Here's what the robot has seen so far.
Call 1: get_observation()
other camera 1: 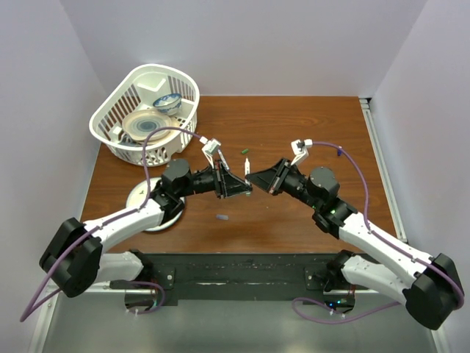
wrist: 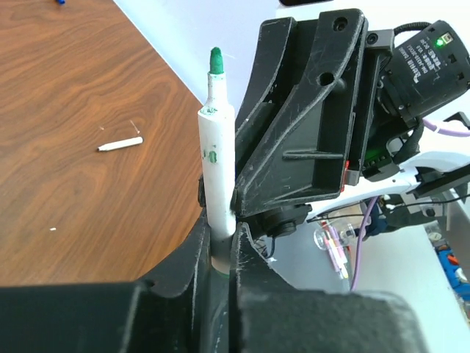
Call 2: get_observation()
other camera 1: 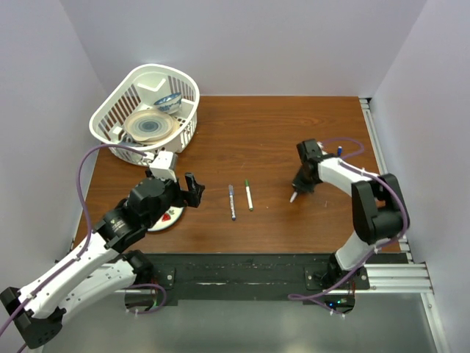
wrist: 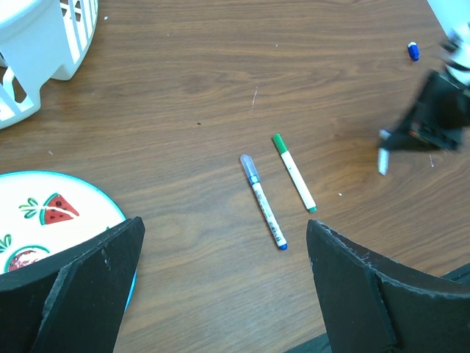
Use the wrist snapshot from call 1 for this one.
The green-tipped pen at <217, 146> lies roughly 6.3cm from the fingertips.
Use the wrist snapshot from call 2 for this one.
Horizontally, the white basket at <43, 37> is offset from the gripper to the left.
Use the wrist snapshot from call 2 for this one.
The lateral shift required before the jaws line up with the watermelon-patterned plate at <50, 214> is 19.3cm to the left.
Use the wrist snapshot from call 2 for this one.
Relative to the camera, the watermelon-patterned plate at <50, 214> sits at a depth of 30.2cm.
